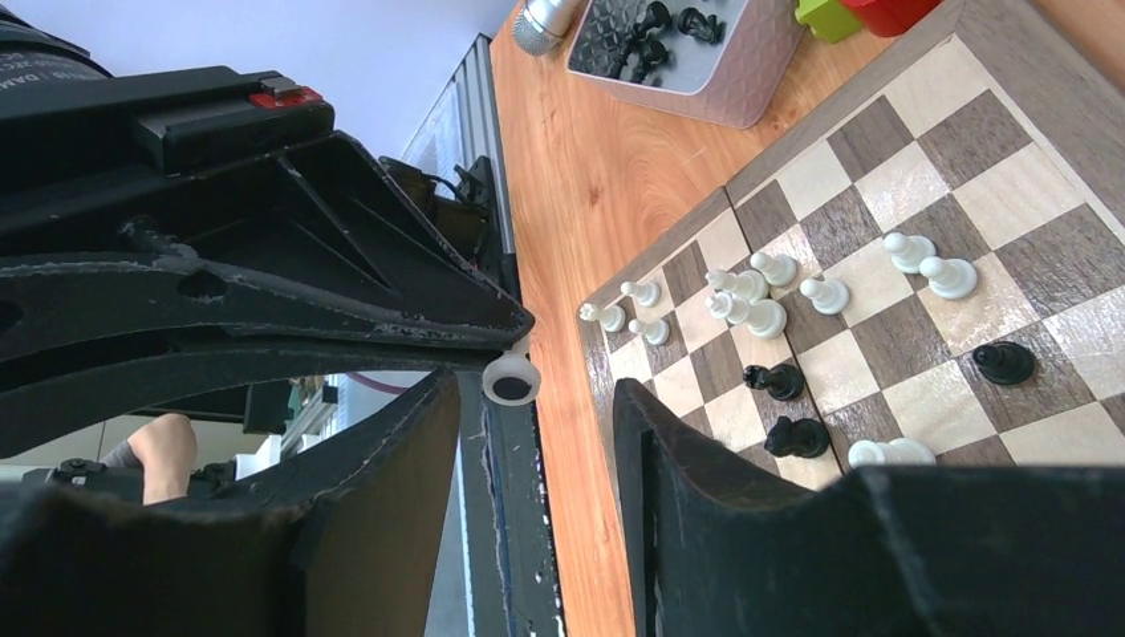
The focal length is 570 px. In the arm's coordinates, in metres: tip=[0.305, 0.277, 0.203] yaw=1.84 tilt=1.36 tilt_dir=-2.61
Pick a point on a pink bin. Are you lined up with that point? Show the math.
Pink bin: at (690, 60)
Spot straight below the gripper: (829, 439)
Offset right in the picture: about -0.067 m
Offset up in the picture: about 0.277 m
Picture right, in the arm's axes = (cos(yaw), sin(yaw)) = (cos(1.84), sin(1.84)) = (-0.266, 0.964)
Picture up, in the arm's axes = (-sin(yaw), cos(yaw)) = (-0.964, -0.266)
Move = offset right * picture right + offset up * picture up = -0.067 * (-0.266, 0.964) + 0.277 * (-0.964, -0.266) = (-0.249, -0.138) m
Goal = tip + move = (0.305, 0.277) + (-0.249, -0.138) = (0.056, 0.139) m
Distance to move = sqrt((-0.249)^2 + (-0.138)^2) = 0.285 m
Lined up (within 0.02 m)? 0.285 >= 0.02, so no
